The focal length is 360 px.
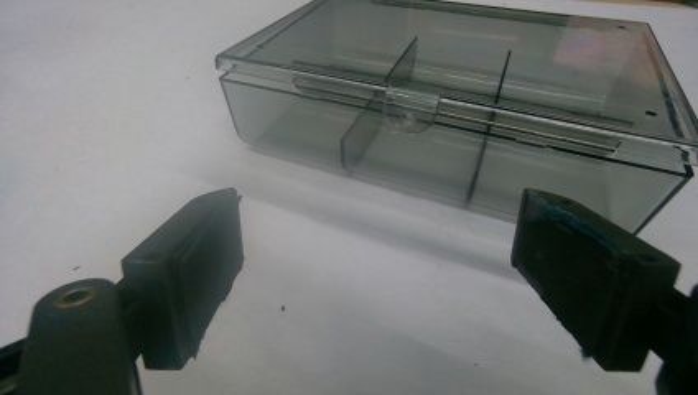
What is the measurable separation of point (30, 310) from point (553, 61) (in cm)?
27.5

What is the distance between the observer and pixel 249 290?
13.7 cm

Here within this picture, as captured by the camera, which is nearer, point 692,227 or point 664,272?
point 664,272

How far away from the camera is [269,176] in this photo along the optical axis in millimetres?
182

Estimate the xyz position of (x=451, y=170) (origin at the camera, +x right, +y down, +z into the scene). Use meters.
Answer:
(0.043, -0.011, 0.150)

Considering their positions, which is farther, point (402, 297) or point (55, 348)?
point (402, 297)

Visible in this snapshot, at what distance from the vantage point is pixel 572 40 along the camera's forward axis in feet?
0.64

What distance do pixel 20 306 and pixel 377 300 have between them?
0.437ft

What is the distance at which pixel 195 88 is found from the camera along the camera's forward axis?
9.73 inches

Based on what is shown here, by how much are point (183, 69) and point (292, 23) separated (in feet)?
0.37

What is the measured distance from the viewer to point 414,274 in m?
0.14

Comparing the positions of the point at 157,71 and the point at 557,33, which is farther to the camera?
the point at 157,71

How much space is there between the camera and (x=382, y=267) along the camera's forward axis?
0.14 metres

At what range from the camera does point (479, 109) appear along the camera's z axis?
12.6 cm

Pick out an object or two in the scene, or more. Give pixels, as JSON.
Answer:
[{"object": "clear compartment box", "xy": [461, 124]}]

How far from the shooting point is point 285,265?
14.5cm

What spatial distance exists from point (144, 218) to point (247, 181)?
4.9cm

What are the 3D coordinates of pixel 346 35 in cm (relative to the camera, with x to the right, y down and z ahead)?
(-0.1, -11.1, 24.5)
